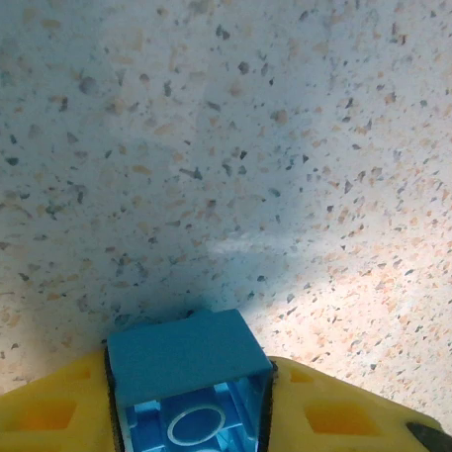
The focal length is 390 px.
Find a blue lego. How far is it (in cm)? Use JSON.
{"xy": [191, 376], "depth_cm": 7.7}
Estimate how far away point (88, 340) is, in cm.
9.1
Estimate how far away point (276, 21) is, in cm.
7.2
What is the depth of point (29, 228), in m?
0.073
